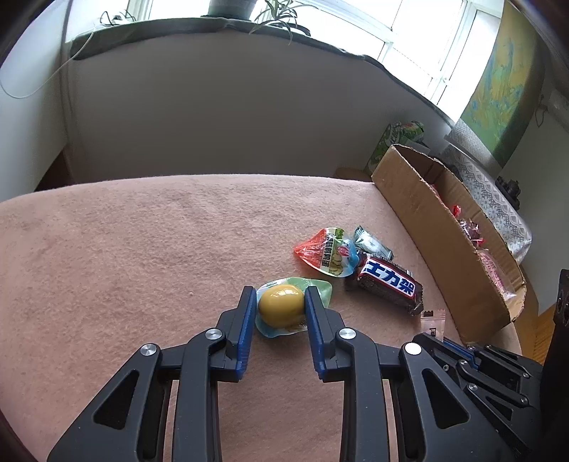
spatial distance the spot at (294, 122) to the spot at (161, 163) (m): 0.426
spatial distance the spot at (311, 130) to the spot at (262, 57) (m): 0.298
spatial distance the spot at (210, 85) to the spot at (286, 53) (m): 0.216
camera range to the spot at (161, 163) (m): 0.568
